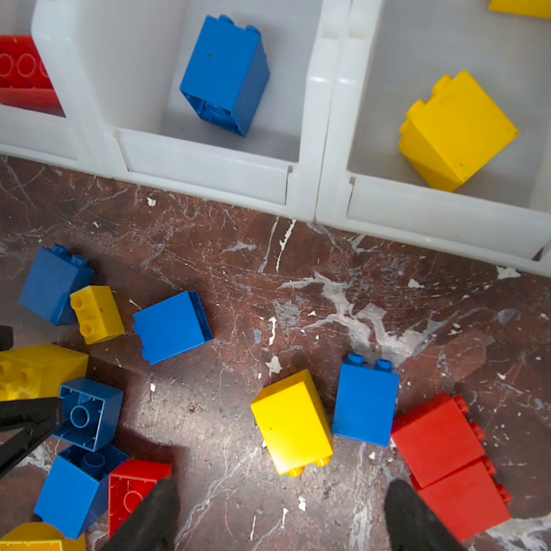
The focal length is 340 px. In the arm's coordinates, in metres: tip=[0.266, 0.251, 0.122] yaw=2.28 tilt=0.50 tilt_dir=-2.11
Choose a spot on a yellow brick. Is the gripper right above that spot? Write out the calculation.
Yellow brick: pixel (287, 406)
Where the gripper would land: (307, 406)
Offset right in the picture ≈ -0.011 m
Offset up in the picture ≈ 0.000 m
Picture right, in the arm's axes = (cos(yaw), sin(yaw)) = (cos(2.28), sin(2.28)) = (-0.651, 0.759)
Picture up, in the arm's axes = (-sin(yaw), cos(yaw)) = (-0.759, -0.651)
Move = offset right × picture right + offset up × picture up = -0.011 × (-0.651, 0.759) + 0.000 × (-0.759, -0.651) = (0.007, -0.008) m
Goal = tip + move = (0.266, 0.251) + (0.007, -0.008) = (0.273, 0.243) m
Length of the move = √(0.007² + (-0.008)²) = 0.011 m
Lined up (within 0.02 m)? 0.011 < 0.02, so yes
